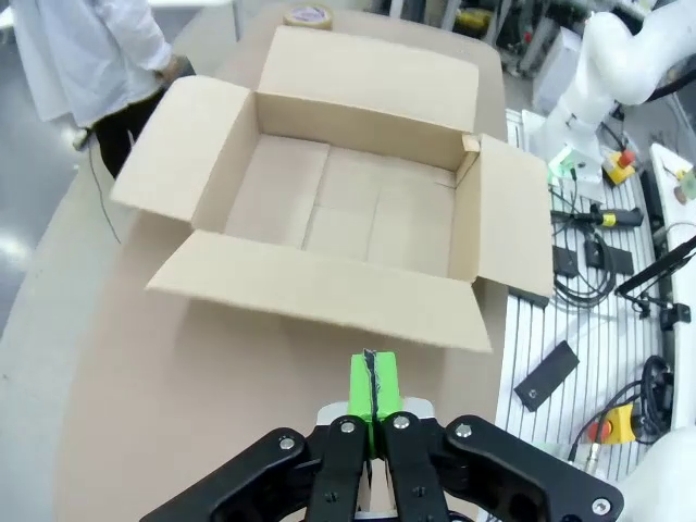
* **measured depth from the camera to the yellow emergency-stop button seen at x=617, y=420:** 23.2 inches
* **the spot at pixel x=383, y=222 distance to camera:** 23.5 inches
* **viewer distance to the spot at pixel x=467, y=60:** 30.6 inches
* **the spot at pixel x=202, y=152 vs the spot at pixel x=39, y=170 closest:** The spot at pixel x=202, y=152
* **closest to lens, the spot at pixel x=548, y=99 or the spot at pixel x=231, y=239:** The spot at pixel x=231, y=239
